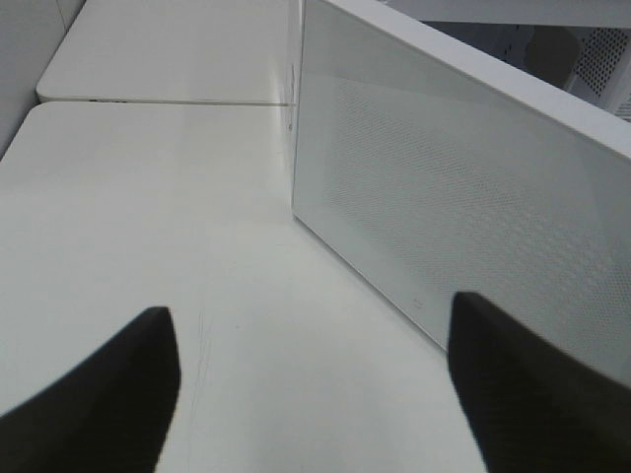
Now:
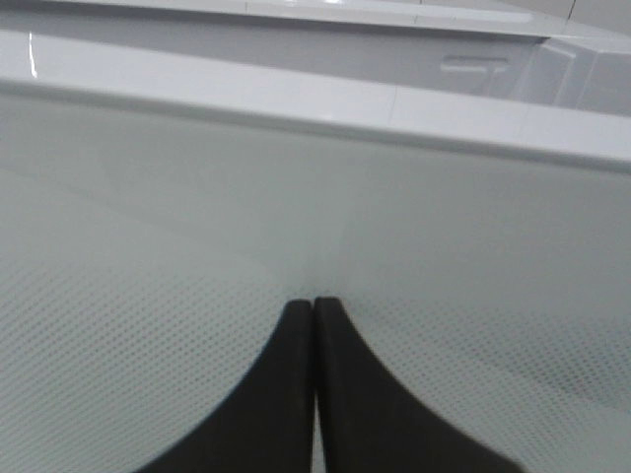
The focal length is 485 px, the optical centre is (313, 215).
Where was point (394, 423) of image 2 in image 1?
on the gripper
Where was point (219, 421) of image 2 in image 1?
on the gripper
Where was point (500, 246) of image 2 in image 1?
out of view
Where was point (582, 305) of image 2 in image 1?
out of view
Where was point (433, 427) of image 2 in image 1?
on the gripper
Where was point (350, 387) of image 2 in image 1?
on the gripper
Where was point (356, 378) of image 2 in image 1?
on the gripper
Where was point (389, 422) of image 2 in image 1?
on the gripper
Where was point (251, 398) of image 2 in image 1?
on the gripper
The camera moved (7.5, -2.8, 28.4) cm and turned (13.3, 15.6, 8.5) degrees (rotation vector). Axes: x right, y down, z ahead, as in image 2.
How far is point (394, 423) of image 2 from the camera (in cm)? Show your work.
In image 1: it moves with the camera, so can't triangulate
Estimated depth: about 6.9 cm
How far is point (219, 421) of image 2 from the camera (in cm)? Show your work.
In image 1: it moves with the camera, so can't triangulate
Estimated depth: about 7.1 cm
